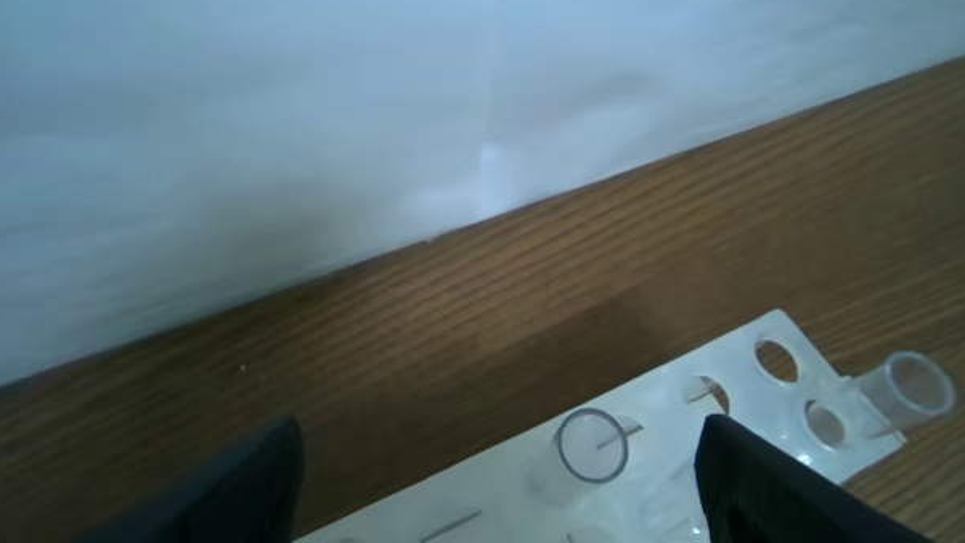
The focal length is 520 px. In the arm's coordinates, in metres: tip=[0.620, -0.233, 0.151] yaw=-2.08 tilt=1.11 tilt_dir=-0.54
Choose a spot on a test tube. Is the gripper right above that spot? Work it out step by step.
Test tube: pixel (583, 457)
Where the gripper would land: (491, 513)
Gap right in the picture ≈ 0.027 m
Gap up in the picture ≈ 0.016 m
Picture right, in the arm's axes = (cos(yaw), sin(yaw)) = (cos(-2.08), sin(-2.08)) = (-0.487, -0.873)
Picture up, in the arm's axes = (-sin(yaw), cos(yaw)) = (0.873, -0.487)
Move = gap right * picture right + gap up * picture up = 0.027 * (-0.487, -0.873) + 0.016 * (0.873, -0.487) = (0.001, -0.031) m
Target = tip + move = (0.620, -0.233) + (0.001, -0.031) = (0.621, -0.264) m
Length of the move = sqrt(0.001^2 + (-0.031)^2) = 0.031 m
Lined up (within 0.02 m)? 0.031 >= 0.02, so no
